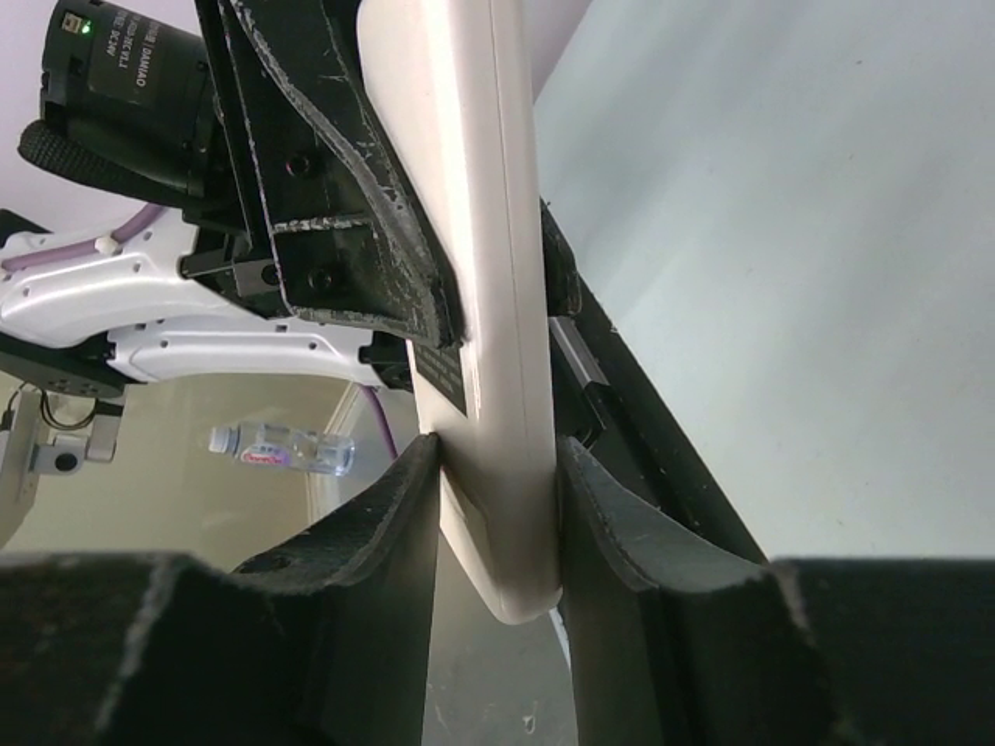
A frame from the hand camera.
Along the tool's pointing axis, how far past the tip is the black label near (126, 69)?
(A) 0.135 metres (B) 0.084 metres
A
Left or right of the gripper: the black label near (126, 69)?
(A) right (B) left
B
